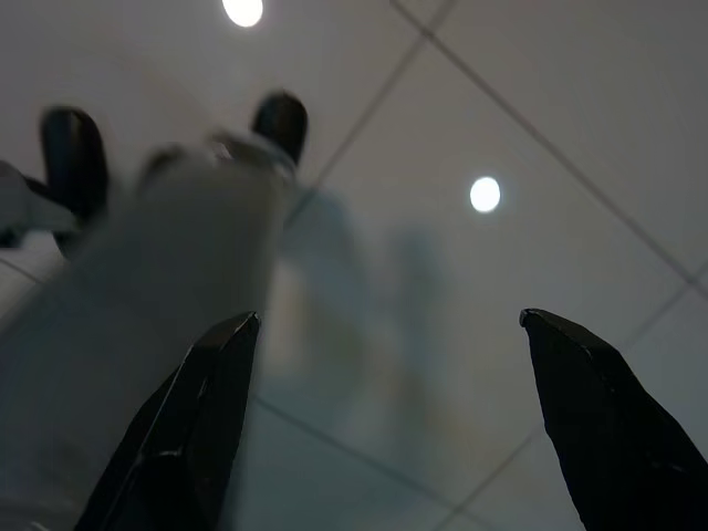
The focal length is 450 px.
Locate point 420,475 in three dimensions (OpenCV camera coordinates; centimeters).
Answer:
(12.1, 39.1, 81.4)

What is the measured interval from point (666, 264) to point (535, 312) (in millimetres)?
739

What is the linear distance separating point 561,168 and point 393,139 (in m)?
0.25

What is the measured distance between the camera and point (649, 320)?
2.373ft

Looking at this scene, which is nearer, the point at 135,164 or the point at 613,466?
the point at 613,466

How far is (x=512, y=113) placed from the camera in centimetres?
59.8

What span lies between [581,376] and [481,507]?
2.914 ft

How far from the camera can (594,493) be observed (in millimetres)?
80

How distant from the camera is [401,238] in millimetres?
640

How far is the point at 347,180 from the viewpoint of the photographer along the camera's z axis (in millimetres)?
609

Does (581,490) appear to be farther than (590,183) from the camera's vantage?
No

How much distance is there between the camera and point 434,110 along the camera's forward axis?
1.943 feet

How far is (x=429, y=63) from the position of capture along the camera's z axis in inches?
22.86

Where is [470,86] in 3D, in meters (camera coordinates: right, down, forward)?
(0.153, -0.229, 0.589)

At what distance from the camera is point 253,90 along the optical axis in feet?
1.87

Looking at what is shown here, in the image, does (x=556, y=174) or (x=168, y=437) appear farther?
(x=556, y=174)

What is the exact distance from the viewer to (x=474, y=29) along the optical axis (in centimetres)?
56.9

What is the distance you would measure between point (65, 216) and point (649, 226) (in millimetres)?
790

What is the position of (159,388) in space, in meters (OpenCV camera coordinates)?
(-0.034, 0.023, 0.079)

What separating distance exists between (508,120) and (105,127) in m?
0.53

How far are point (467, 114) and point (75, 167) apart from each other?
50.3 cm
